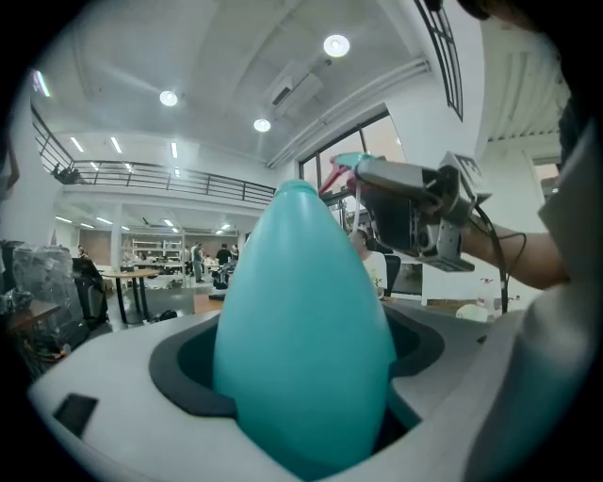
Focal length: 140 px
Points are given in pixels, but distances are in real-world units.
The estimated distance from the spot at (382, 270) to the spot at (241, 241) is 5.46 m.
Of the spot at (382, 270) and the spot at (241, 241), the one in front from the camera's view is the spot at (382, 270).
